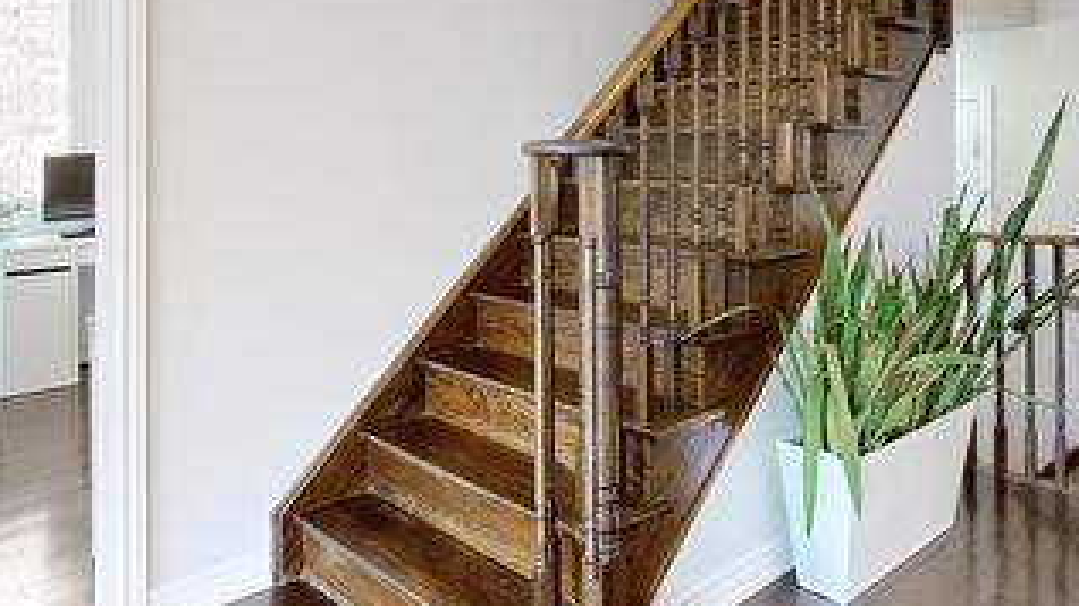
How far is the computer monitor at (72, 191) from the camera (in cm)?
482.0
